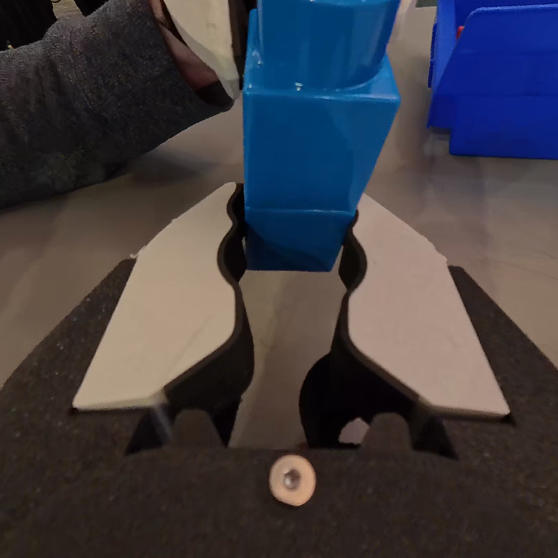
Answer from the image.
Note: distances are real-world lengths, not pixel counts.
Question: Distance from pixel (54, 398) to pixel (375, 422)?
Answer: 5.3 centimetres.

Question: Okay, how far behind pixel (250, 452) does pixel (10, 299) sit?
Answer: 19.4 centimetres.

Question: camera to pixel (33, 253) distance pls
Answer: 27.4 centimetres.

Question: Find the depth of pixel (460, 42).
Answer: 18.9 centimetres.

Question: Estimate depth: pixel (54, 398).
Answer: 6.7 centimetres.

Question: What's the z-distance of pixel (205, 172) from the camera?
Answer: 30.1 centimetres.

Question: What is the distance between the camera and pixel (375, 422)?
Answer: 6.3 centimetres.

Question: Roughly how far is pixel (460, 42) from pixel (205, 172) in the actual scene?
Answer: 20.3 centimetres.

